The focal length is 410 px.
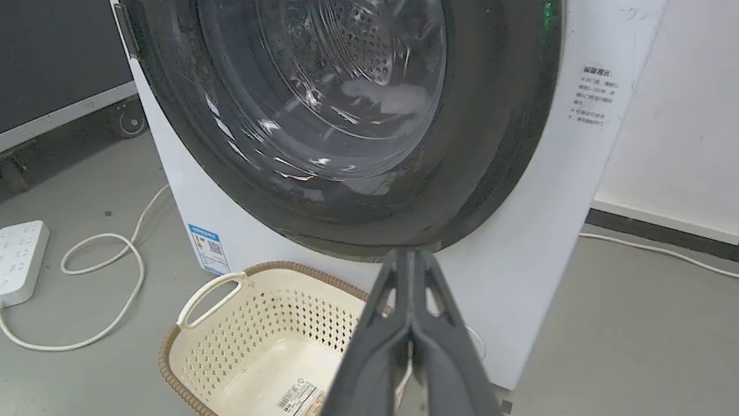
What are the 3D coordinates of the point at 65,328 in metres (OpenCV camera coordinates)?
(-0.545, 0.215, 0.744)

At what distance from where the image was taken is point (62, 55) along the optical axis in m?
1.080

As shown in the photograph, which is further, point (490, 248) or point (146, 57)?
point (146, 57)

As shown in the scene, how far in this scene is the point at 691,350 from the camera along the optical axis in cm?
66.7

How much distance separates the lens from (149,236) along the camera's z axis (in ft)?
3.130

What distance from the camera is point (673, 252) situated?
0.870 metres

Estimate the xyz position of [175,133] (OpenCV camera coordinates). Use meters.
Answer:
(-0.257, -0.098, 0.571)

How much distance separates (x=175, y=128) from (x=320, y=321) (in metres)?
0.351

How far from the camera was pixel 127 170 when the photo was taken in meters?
1.214

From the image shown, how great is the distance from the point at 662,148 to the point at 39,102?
1.439 meters

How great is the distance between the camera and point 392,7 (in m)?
0.408

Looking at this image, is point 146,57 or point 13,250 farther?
point 13,250

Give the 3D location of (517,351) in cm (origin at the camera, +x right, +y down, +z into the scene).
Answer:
(20.0, 19.4, 53.4)

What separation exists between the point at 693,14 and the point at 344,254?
735mm

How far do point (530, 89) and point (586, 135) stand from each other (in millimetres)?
88

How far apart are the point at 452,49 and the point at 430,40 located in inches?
2.62

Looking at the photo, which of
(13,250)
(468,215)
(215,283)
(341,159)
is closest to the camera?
(468,215)

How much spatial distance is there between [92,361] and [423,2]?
0.737 m

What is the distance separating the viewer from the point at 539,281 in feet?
1.502

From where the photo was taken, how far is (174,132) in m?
0.625

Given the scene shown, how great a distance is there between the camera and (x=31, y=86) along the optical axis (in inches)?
40.60

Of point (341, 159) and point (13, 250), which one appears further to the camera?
point (13, 250)

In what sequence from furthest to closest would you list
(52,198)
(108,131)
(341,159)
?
(108,131)
(52,198)
(341,159)
